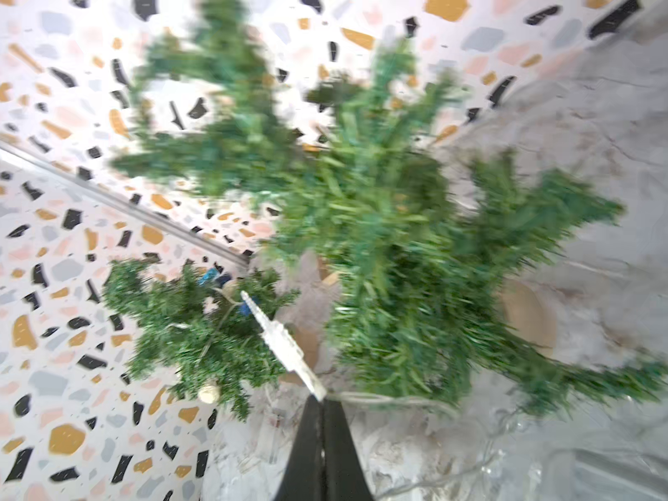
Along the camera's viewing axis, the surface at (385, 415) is 43.4 centimeters out.
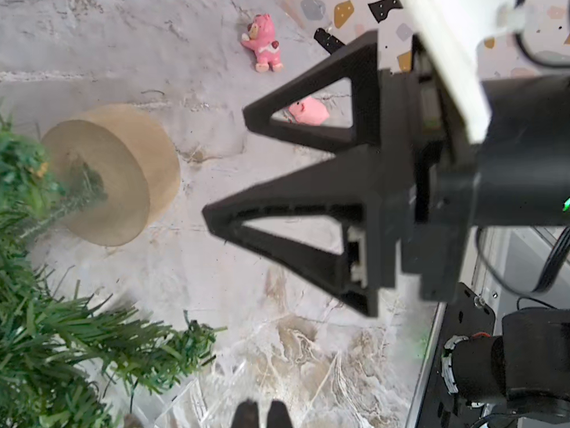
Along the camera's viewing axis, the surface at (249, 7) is 51.8 centimeters out.
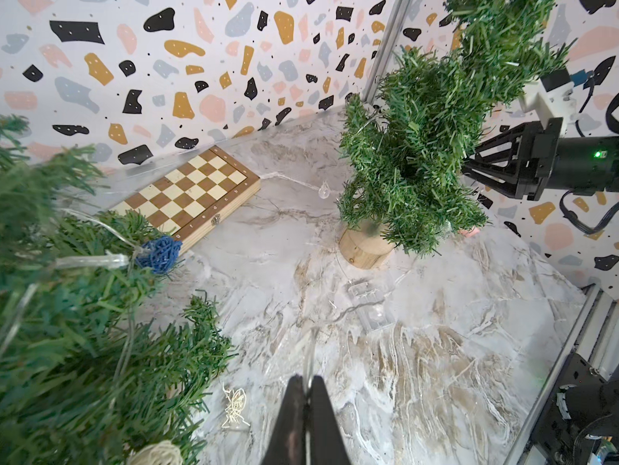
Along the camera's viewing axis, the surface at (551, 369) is 44.8 centimeters out.
